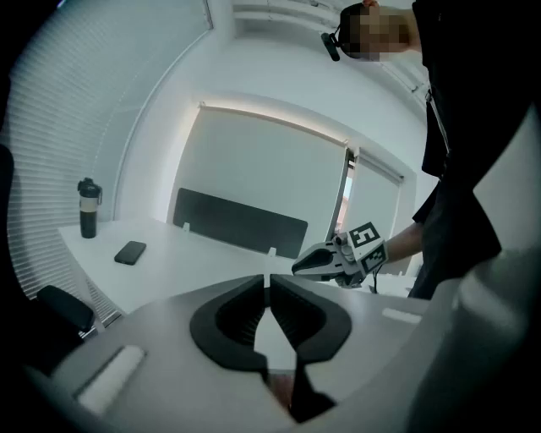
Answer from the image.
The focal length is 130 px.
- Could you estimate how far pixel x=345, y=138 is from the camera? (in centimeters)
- 90.2 centimeters
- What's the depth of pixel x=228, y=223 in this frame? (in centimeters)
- 69.9 centimeters
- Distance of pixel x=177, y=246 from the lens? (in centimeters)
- 48.3 centimeters
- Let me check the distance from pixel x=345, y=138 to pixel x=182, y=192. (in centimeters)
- 129.6 centimeters
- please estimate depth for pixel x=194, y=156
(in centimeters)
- 83.8 centimeters
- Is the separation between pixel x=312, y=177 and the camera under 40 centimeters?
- nope
